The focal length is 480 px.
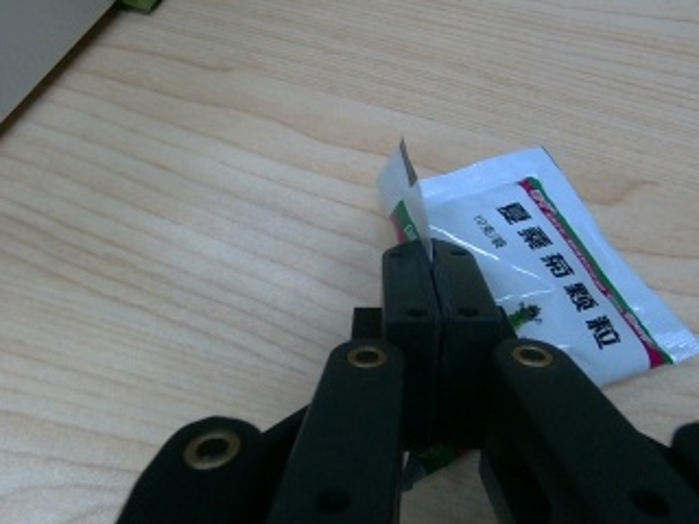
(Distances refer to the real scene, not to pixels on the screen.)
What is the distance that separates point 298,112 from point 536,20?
0.316 feet

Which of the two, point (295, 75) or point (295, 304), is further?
point (295, 75)

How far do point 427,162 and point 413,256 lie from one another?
53mm

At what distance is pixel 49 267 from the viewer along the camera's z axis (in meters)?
0.124

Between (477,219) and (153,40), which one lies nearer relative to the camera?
(477,219)

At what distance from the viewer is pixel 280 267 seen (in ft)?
0.406

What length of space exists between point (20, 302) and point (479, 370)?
111mm

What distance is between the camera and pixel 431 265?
95 mm

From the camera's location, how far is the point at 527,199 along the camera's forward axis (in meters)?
0.132

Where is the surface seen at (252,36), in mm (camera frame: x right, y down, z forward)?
(-33, -78, 166)

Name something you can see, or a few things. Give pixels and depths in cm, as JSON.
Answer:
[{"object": "light wooden table", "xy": [184, 252], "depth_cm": 12.6}, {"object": "flat white foil sachet", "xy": [536, 256], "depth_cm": 12.3}]

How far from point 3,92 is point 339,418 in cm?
14.1

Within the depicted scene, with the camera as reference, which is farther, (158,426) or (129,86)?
(129,86)

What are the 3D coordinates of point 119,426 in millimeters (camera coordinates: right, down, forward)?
(-50, 36, 106)

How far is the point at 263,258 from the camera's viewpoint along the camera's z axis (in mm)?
125

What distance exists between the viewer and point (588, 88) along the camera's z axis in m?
0.153

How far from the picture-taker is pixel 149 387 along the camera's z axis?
11.0cm

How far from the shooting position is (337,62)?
0.160 m
